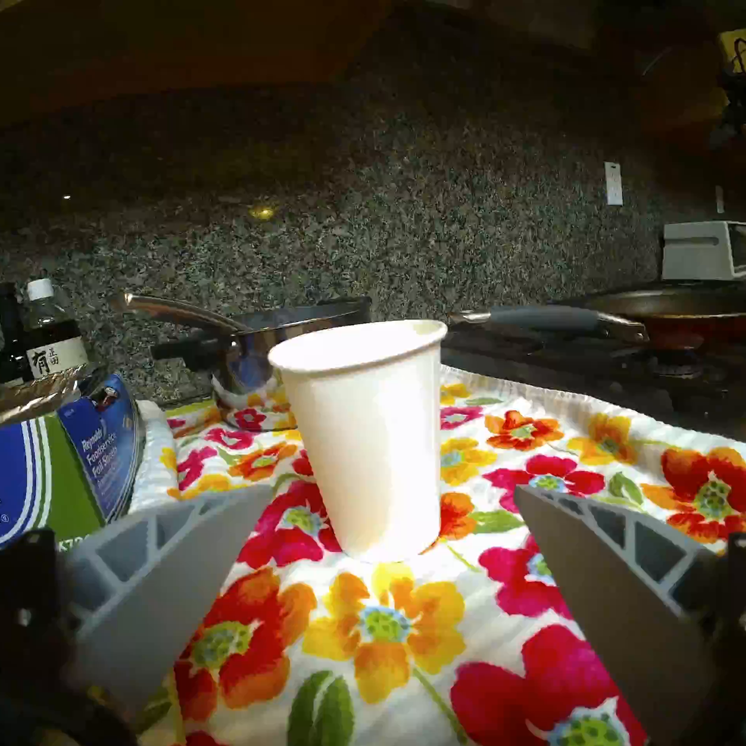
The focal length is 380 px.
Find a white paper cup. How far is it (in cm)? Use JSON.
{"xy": [361, 385], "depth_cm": 14.3}
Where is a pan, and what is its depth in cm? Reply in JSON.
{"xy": [739, 302], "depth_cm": 38.3}
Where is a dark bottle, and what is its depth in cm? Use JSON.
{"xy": [53, 342], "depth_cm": 37.8}
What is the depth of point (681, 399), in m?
0.276
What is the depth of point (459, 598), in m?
0.157
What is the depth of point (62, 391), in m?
0.272
